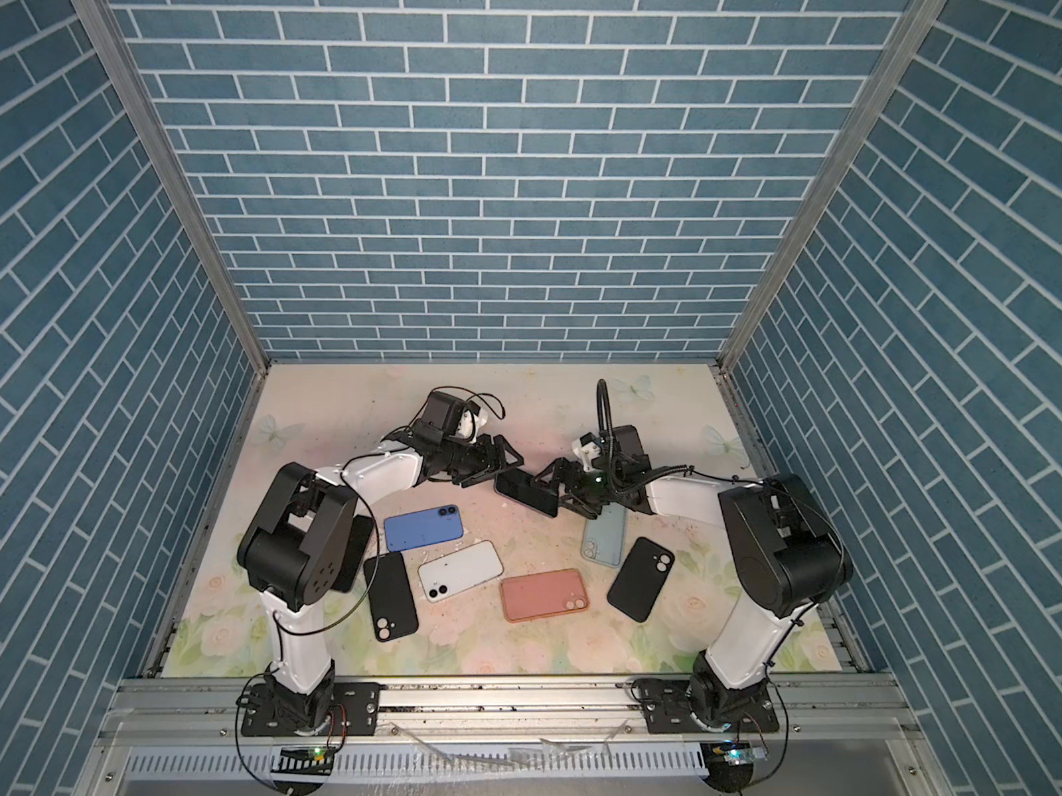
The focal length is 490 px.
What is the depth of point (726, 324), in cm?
119.3
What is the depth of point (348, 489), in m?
0.538
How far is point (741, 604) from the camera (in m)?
0.576
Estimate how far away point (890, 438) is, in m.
0.786
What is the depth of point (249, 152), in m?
0.875
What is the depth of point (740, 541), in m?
0.521
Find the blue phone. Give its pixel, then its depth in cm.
(411, 530), 95.4 cm
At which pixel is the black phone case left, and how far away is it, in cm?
(391, 599), 85.9 cm
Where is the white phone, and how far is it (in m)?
(471, 565), 0.902 m
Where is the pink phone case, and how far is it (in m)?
(537, 595), 0.871 m
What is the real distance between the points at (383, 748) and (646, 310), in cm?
101.0
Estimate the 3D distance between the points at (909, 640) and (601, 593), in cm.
46.1
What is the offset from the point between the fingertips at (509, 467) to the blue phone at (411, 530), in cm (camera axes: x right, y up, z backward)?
-19.0, -12.6, -3.4
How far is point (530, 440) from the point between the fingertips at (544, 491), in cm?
15.8
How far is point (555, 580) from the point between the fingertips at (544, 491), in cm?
16.6
